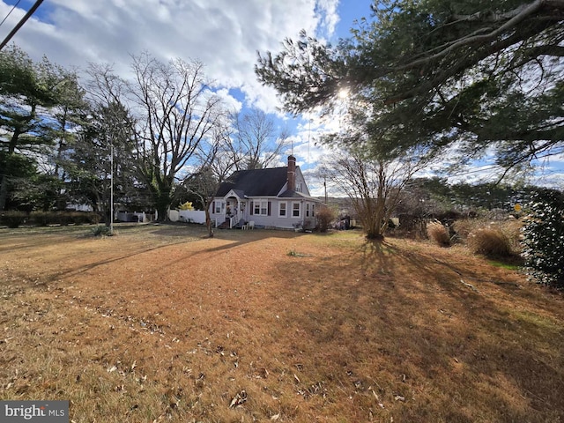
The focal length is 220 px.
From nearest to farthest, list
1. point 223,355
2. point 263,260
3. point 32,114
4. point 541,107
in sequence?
point 223,355 < point 541,107 < point 263,260 < point 32,114

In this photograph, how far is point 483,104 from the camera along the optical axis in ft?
16.6

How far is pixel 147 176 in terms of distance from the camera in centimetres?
2409

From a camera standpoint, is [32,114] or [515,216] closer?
[515,216]

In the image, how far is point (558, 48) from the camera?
398 centimetres

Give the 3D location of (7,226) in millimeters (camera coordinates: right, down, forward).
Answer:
(-21288, 1128, 17281)

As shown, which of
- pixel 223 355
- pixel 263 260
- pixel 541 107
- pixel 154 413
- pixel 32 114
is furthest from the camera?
pixel 32 114

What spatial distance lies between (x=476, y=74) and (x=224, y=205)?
1966 centimetres

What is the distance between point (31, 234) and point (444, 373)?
66.0 ft

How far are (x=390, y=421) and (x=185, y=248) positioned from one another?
938 centimetres

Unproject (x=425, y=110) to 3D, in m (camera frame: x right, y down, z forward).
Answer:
(3.34, -2.35, 5.19)

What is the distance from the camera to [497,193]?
4465 millimetres

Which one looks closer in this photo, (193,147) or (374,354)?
(374,354)

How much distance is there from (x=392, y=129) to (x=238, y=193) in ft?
54.9

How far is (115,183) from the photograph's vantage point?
766 inches

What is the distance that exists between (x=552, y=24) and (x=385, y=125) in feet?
9.29

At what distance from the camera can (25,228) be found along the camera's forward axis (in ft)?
54.5

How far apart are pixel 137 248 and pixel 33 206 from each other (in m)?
20.2

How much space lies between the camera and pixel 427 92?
4.54m

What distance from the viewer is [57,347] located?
2830 mm

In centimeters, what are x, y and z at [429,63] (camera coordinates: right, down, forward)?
(283, -283, 428)

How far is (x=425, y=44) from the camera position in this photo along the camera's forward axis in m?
4.23

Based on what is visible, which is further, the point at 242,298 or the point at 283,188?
the point at 283,188
